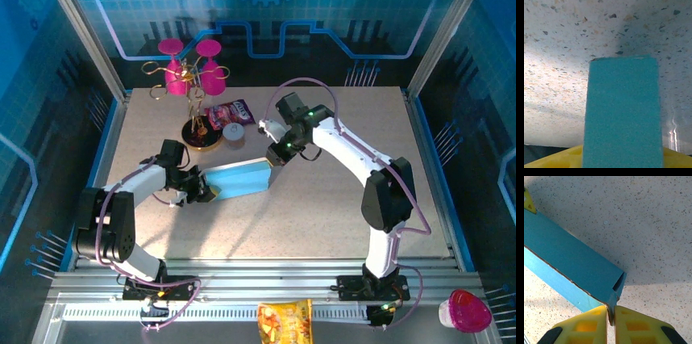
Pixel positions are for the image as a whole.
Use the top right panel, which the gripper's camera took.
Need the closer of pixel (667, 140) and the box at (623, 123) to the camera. box at (623, 123)
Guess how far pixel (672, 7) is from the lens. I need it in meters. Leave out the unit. 0.071
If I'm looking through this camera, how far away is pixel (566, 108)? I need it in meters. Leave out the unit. 0.216
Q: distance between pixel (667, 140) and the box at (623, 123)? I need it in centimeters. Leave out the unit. 39.1
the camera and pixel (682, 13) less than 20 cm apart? yes
